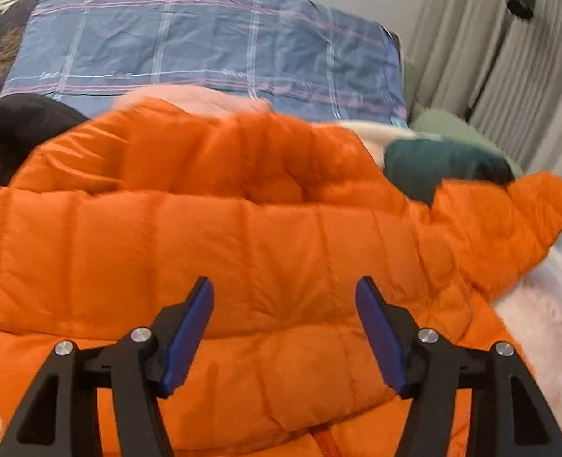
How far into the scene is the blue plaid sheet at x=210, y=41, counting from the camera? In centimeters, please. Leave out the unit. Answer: 74.1
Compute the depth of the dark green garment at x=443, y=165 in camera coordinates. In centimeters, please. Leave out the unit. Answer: 40.4
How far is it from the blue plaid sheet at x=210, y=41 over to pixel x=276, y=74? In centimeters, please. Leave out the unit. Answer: 25.5
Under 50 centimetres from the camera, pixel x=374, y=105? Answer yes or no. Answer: no
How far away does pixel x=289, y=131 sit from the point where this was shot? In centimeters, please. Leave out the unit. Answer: 21.5
